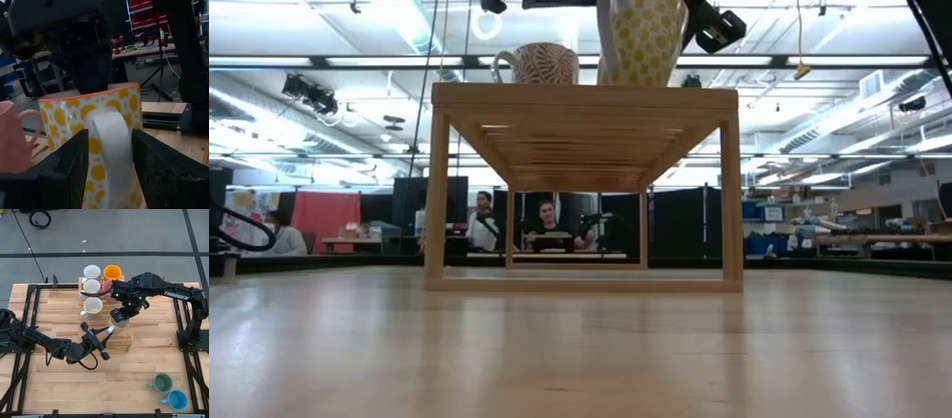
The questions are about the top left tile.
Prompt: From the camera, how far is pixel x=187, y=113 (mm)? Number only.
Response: 578

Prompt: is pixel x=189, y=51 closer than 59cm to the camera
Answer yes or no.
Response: Yes

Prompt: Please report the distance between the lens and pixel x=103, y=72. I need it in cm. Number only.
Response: 17.5

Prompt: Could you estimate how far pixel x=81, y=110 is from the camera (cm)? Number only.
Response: 11.8

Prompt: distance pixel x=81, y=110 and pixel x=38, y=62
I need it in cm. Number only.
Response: 356.0

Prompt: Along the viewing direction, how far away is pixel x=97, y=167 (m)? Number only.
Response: 0.116

